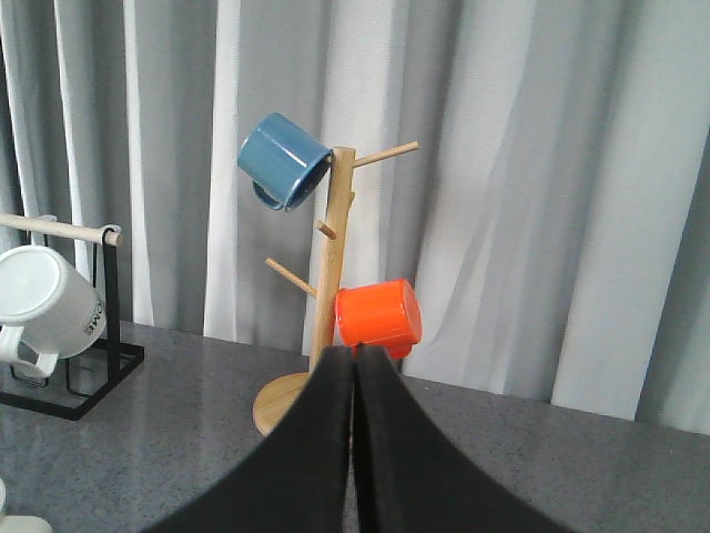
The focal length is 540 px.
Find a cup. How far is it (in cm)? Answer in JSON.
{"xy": [52, 311], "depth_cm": 48.8}
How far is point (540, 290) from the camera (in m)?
0.652
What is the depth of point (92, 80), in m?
0.660
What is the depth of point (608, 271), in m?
0.603
